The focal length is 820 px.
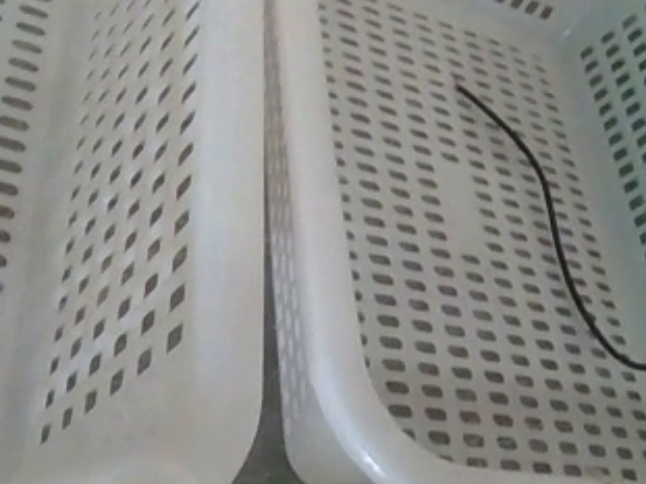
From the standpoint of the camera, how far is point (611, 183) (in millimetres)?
428

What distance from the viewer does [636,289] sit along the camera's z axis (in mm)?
396

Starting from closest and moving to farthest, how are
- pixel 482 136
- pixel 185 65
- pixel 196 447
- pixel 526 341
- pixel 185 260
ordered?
pixel 196 447, pixel 185 260, pixel 185 65, pixel 526 341, pixel 482 136

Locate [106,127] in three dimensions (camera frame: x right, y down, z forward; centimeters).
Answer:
(-6.9, -3.6, 26.6)

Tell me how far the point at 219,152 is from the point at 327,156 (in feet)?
0.096

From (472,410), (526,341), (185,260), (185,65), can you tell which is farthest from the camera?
(526,341)

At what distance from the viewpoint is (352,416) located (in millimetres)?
171

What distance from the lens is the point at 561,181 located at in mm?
423

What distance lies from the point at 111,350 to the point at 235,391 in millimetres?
56

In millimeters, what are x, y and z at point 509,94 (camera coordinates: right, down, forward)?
(100, -78, 445)

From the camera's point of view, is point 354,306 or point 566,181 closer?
point 354,306

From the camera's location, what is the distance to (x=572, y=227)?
406mm

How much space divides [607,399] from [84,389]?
237mm

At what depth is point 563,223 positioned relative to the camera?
15.98 inches

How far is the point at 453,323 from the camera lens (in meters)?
0.336

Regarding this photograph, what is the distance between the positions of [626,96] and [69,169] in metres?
0.300

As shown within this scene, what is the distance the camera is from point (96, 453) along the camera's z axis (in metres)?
0.189

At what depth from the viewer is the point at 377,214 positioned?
13.80 inches

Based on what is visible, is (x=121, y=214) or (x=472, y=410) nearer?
(x=121, y=214)

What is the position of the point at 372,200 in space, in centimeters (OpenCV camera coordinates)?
(2.1, -1.7, 35.4)

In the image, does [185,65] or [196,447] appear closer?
[196,447]

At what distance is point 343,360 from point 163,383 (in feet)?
0.129

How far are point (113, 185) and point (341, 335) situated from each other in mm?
98
